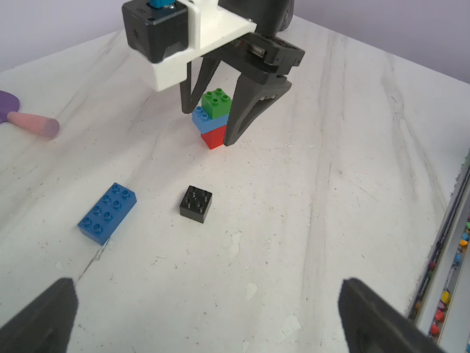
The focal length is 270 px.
Along the tool's pointing axis, how far past the tip is the green brick near (216, 102) (meters)? Number only.
0.291
How far to go forward till I'm level with the blue lego brick near (104, 217) (meters)? Number only.
0.180
Compared with the jaws, is the blue lego brick near (104, 217) on the left or the right?
left
The gripper needs to line up with the green brick near (216, 102); what side-to-side move does that take (meters)?
0.004 to the right
